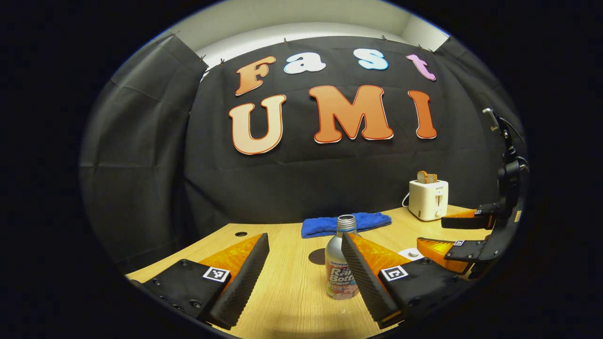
**Question:** From this vantage point, how far off is the spot at pixel (185, 166)?
**Answer:** approx. 66.5 cm

**Question:** From this vantage point, how far off is the spot at pixel (228, 218)?
**Answer:** approx. 66.5 cm

**Question:** From this vantage point, how far off is the spot at pixel (289, 111)?
**Answer:** approx. 62.8 cm

**Question:** From this vantage point, how far off is the spot at pixel (187, 152)?
**Answer:** approx. 66.9 cm

